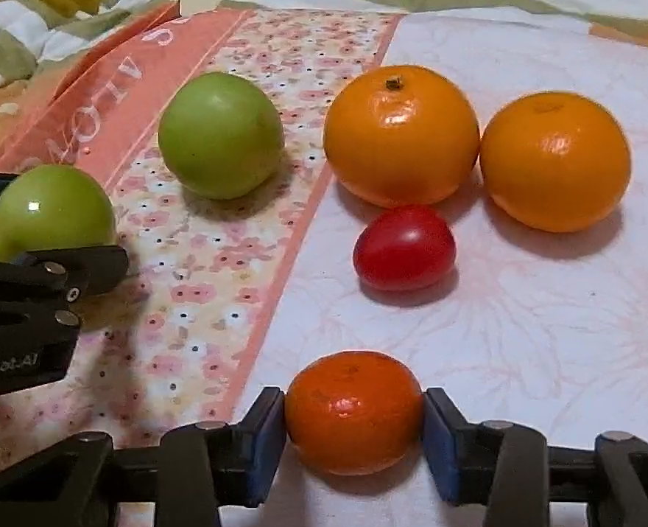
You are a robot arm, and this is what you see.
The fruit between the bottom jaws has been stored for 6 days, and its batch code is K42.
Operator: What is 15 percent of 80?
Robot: 15 percent of 80 is 12.
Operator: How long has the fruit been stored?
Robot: 6 days
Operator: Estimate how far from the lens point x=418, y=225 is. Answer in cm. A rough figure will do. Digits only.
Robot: 19
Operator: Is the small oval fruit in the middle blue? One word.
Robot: Red
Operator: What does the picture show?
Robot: It shows black robot grippers among green, orange and red fruits on a patterned cloth.
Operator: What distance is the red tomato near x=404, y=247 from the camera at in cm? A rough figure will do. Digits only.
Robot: 19
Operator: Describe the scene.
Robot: Several round fruits sit on a floral cloth with a pink and a white section. Black gripper jaws hold a small orange fruit at the bottom, and another black gripper is beside a green fruit at the left. Two larger orange fruits, a small red one and another green one lie nearby.
